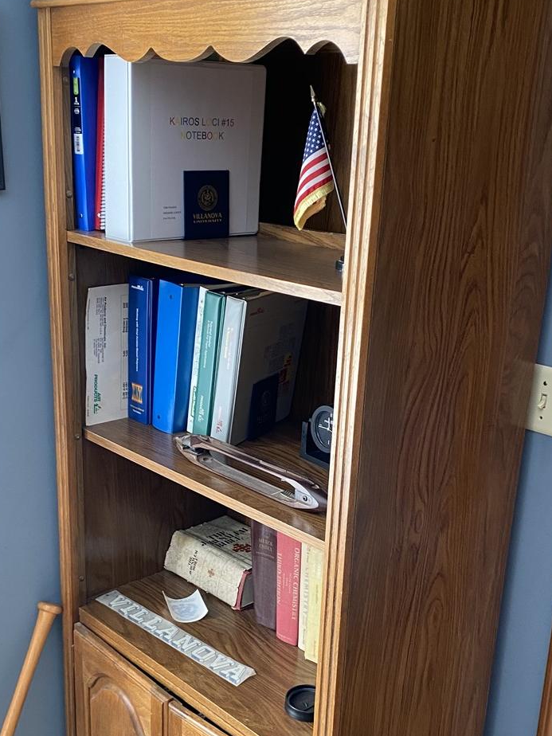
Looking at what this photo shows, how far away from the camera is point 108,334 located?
175 centimetres

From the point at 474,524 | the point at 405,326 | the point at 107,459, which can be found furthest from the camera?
the point at 107,459

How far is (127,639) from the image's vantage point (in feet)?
5.62

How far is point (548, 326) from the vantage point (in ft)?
4.96

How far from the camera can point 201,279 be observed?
171 cm

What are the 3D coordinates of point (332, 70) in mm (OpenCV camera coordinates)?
(97, -514, 1683)

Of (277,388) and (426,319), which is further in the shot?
(277,388)

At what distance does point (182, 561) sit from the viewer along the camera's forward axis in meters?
1.92

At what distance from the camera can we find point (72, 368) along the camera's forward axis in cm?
172

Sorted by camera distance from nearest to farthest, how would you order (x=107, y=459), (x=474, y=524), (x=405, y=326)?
(x=405, y=326) → (x=474, y=524) → (x=107, y=459)

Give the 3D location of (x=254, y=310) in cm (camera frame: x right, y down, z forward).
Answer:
(-4, -9, 156)

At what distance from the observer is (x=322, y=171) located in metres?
1.43

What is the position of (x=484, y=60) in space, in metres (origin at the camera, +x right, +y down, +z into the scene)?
(0.26, -0.39, 1.23)

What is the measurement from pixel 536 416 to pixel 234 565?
653 mm

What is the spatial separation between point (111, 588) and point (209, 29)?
1.12m

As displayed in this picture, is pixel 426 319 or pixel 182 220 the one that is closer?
pixel 426 319

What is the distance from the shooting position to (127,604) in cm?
183

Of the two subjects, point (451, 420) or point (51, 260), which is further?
point (51, 260)

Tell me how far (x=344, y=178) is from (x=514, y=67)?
0.48 metres

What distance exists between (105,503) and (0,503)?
0.21 m

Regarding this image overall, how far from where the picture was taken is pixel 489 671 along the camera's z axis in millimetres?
1642

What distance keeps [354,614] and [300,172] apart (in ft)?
2.46

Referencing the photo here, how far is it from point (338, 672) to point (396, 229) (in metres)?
0.62
